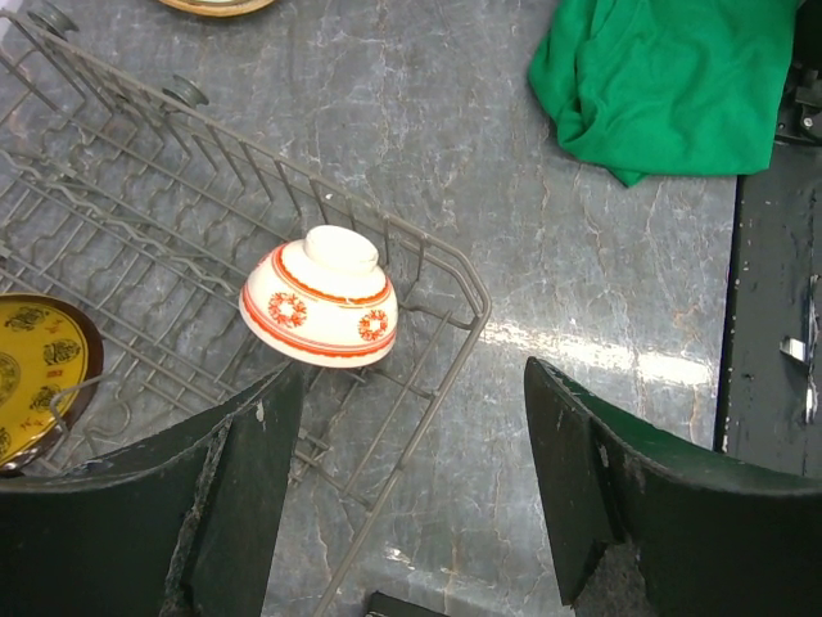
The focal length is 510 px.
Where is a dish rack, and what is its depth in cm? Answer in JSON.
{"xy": [141, 211], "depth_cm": 43.5}
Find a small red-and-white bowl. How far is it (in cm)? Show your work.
Position in the image: (317, 298)
Edge pixels: (260, 337), (384, 275)
Size in pixels = sqrt((384 - 260)**2 + (337 - 275)**2) = 139 px
True size ~ 9.1 cm
Distance from the camera = focal length * true size / size in pixels = 510 * 9.1 / 139 = 33.4 cm
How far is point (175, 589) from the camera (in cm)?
7.3
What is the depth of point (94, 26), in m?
0.483
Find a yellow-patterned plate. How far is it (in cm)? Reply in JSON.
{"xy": [49, 341], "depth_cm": 35.4}
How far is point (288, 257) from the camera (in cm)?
32.6
